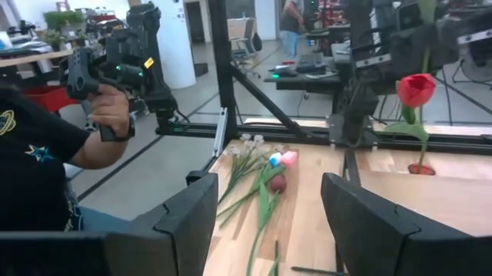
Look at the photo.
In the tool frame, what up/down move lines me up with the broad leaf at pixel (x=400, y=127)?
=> down 4.8 cm
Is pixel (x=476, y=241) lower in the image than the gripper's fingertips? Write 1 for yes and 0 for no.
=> 1
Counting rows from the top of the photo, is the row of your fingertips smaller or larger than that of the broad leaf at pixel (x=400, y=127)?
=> larger
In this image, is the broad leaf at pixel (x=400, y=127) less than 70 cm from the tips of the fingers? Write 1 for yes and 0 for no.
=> 1
